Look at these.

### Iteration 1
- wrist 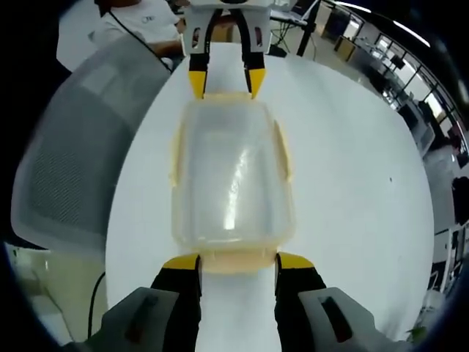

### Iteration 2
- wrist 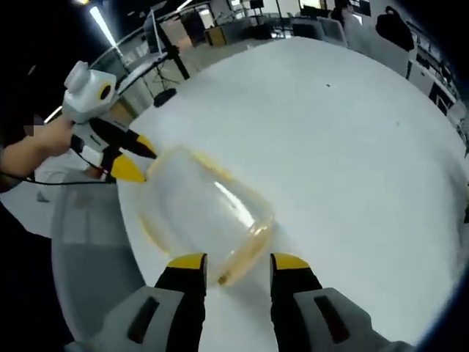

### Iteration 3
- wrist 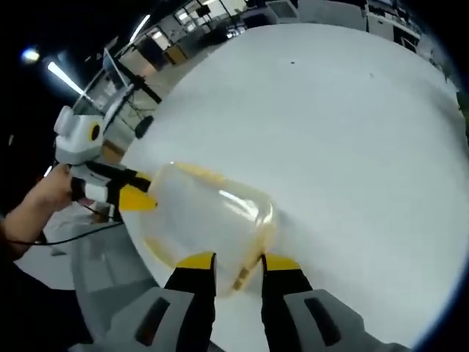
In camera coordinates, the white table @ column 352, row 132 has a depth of 185 mm.
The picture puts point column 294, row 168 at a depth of 207 mm.
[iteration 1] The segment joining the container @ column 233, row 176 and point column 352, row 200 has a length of 220 mm.
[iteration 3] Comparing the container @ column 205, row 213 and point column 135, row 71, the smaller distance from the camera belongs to the container @ column 205, row 213.
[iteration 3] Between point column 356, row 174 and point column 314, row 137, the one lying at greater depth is point column 314, row 137.
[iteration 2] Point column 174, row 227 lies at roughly 233 mm from the camera.
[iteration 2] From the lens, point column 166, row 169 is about 297 mm away.
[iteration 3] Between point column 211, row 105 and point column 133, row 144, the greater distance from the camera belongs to point column 133, row 144.
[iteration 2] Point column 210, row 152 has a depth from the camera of 286 mm.
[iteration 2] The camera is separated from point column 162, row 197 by 268 mm.
